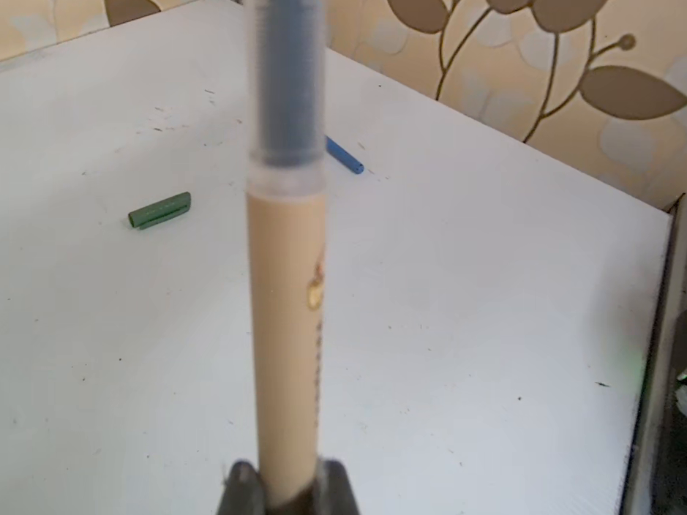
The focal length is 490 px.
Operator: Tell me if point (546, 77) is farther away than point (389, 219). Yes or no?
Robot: yes
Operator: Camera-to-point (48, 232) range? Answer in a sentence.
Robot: From where the picture was taken, point (48, 232) is about 378 mm away.
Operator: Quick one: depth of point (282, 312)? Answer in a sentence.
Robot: The range from the camera to point (282, 312) is 75 mm.
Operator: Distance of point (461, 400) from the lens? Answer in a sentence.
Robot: Relative to the camera, point (461, 400) sits at a depth of 372 mm.
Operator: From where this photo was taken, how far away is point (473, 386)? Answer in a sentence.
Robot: From where the picture was taken, point (473, 386) is about 381 mm away.
